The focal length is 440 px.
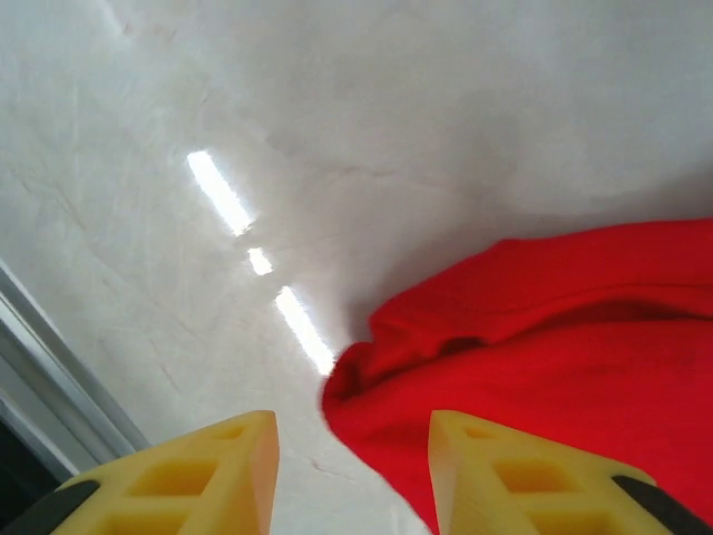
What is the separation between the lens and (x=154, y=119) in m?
0.118

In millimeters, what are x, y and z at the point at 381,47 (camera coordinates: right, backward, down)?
(8, -107, -55)

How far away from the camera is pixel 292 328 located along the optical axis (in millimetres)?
140

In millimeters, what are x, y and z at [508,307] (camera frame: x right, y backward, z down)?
(43, -119, 10)

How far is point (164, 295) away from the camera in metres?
0.139

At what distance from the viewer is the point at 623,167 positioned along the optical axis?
11.3cm

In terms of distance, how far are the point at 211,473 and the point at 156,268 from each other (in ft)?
0.274

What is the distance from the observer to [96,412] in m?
0.161

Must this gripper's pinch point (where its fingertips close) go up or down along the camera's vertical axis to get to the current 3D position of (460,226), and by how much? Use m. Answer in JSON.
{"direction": "up", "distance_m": 0.047}

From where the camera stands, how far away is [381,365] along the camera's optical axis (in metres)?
0.128

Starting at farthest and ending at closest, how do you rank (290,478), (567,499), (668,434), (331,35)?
(290,478), (668,434), (331,35), (567,499)

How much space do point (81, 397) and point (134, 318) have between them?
0.044 metres

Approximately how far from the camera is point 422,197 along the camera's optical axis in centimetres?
12.0

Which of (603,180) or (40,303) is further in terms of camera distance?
(40,303)

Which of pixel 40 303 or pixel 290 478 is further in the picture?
pixel 290 478

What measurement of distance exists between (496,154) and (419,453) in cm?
9.2

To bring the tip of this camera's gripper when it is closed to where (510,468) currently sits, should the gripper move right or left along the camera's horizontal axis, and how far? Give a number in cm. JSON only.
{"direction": "right", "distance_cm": 2.5}

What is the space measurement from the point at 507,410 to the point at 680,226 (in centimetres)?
6.8

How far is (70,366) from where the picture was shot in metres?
0.153

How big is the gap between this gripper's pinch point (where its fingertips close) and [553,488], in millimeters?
39

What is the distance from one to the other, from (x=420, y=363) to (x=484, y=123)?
0.223 feet

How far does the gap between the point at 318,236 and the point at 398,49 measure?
2.10 inches

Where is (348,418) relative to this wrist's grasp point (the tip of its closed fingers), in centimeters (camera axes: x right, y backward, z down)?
(-0.1, -3.9, 1.0)

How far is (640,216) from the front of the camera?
0.117 metres

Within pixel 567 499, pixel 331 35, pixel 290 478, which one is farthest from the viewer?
pixel 290 478

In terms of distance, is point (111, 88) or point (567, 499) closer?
point (567, 499)

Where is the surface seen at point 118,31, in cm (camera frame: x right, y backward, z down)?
(-5.9, -11.1, -6.1)
